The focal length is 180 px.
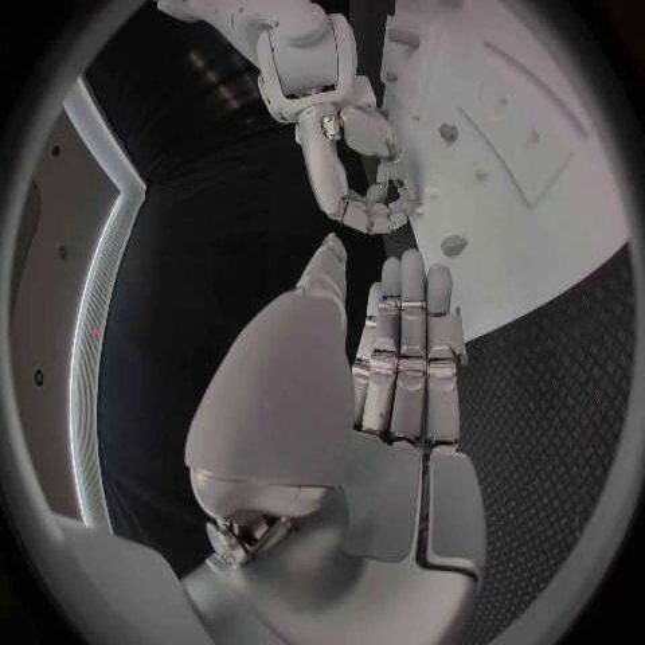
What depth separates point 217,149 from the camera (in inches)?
44.67

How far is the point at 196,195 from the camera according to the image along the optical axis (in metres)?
0.994

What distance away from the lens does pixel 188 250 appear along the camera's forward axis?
0.851 m

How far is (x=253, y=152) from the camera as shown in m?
1.056

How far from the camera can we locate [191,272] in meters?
0.804

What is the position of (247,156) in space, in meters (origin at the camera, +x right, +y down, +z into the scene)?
(-0.554, -0.958, 1.048)

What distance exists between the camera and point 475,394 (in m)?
0.161

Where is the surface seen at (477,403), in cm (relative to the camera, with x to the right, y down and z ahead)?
(16.9, 7.2, 15.6)

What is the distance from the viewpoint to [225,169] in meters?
1.034

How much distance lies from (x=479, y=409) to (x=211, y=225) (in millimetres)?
1233

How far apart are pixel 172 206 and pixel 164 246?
1.152 ft

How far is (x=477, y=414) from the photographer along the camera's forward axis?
0.509 ft

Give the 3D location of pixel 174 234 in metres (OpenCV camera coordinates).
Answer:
(-0.991, -0.467, 0.912)

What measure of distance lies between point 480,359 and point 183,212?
154.2 centimetres

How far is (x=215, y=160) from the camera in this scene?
1086 mm
